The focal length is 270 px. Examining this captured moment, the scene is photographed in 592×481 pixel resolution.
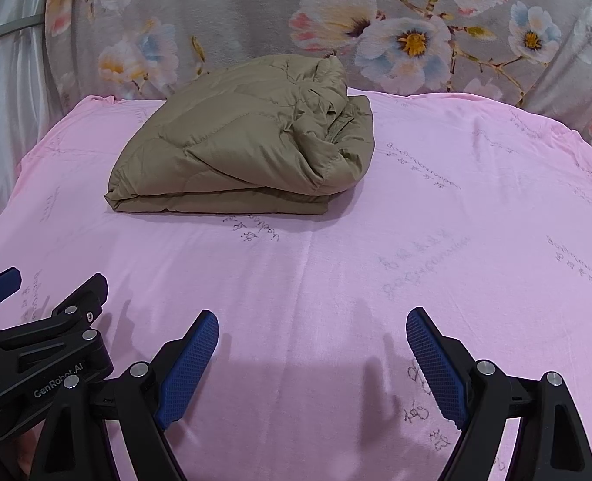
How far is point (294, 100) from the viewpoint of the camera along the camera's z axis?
23.4 centimetres

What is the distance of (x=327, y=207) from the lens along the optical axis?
23.4 cm

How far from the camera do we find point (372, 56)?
18.11 inches

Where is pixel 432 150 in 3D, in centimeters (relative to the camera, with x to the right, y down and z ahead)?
(18.5, -12.4, 31.9)

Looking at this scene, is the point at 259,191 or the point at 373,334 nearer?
the point at 373,334

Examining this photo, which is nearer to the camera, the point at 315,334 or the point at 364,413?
the point at 364,413

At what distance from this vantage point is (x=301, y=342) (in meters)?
0.14

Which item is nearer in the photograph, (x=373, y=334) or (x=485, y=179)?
(x=373, y=334)

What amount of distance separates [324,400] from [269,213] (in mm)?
163

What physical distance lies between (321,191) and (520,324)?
177 mm

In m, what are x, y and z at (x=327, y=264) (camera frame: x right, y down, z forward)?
(0.022, 0.017, 0.188)

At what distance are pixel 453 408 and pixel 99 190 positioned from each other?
1.382 feet

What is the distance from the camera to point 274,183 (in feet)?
0.65

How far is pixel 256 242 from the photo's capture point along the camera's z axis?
208 millimetres

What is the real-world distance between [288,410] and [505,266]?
19.5cm

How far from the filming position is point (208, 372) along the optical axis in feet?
0.42

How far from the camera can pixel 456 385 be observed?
6.2cm

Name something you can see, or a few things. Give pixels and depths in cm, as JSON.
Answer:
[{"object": "pink sheet", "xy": [442, 233], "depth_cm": 20.5}, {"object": "jacket", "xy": [247, 146], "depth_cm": 18.8}]
